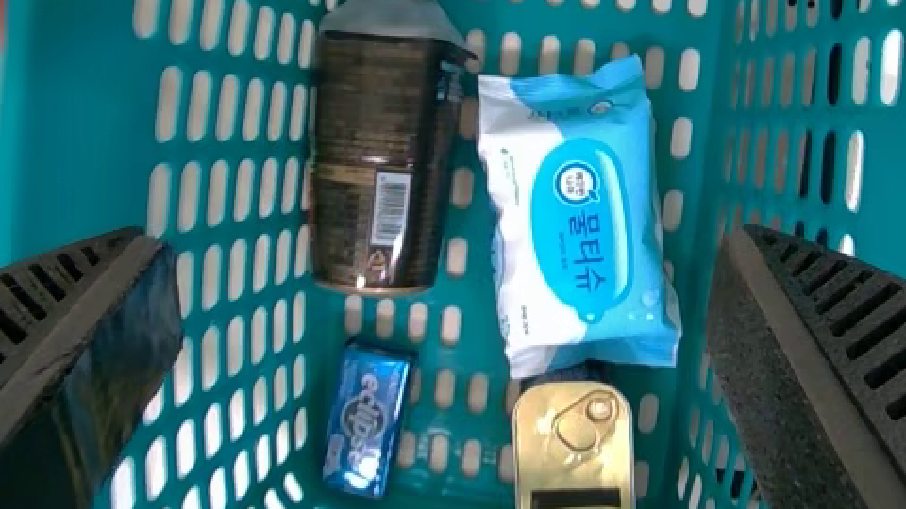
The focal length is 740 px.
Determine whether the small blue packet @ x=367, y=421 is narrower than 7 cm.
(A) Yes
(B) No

(A)

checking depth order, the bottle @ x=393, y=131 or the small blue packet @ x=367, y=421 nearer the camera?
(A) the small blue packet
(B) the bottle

(B)

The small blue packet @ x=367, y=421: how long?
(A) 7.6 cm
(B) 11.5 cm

(A)

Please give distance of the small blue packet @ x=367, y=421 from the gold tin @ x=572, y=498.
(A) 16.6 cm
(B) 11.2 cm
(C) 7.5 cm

(B)

